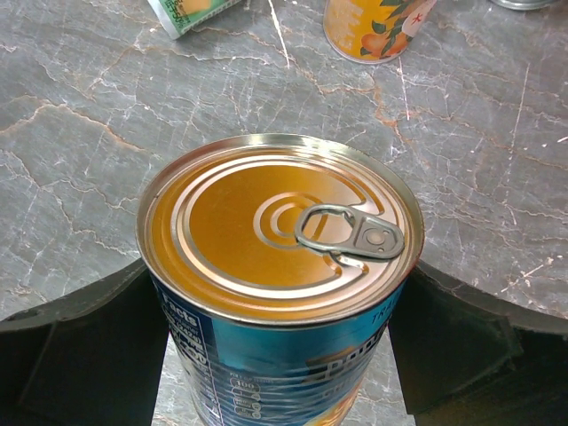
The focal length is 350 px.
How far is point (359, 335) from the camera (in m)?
0.094
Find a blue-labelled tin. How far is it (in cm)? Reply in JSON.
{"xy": [280, 241], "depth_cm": 9.9}
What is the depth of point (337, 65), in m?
0.239
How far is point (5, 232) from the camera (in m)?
0.227
